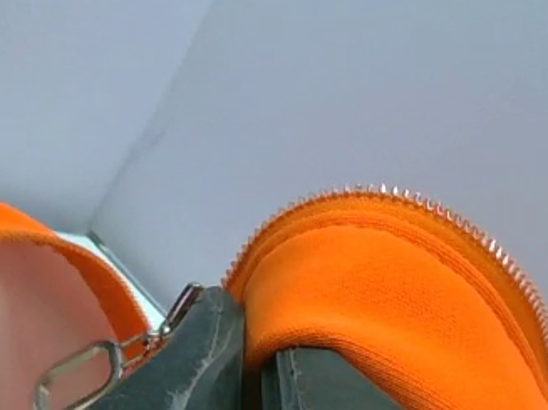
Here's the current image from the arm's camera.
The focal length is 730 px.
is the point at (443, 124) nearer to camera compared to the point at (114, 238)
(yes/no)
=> Yes
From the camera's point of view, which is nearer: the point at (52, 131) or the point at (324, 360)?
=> point at (324, 360)
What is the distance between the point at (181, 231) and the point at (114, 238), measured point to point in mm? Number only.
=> 123
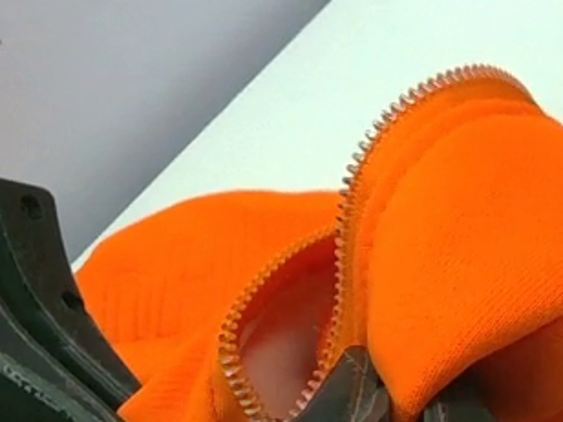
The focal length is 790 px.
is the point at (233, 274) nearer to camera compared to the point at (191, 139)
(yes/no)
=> Yes
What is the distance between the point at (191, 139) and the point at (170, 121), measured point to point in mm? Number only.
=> 28
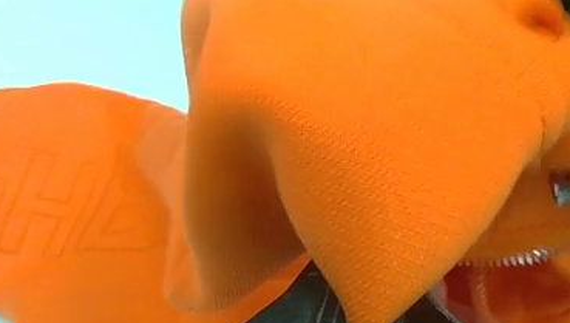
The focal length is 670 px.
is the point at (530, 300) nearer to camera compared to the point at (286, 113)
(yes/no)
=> No
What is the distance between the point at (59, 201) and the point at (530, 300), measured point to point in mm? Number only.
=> 381
